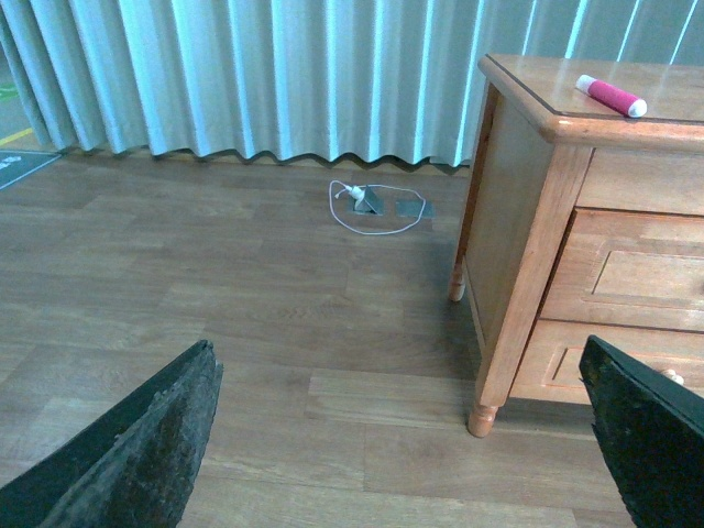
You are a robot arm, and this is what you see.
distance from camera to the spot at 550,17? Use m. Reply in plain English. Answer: In this image, the depth of the spot at 550,17 is roughly 1.387 m.
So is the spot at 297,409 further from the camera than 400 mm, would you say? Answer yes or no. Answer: Yes.
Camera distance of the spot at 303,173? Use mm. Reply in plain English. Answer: From the lens, the spot at 303,173 is about 1689 mm away.
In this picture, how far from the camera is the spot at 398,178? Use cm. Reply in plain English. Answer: In this image, the depth of the spot at 398,178 is roughly 169.1 cm.
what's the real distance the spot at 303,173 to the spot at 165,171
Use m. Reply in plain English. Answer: Measured in 3D, the distance from the spot at 303,173 to the spot at 165,171 is 0.523 m.
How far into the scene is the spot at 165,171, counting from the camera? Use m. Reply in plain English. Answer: Seen from the camera, the spot at 165,171 lies at a depth of 1.665 m.
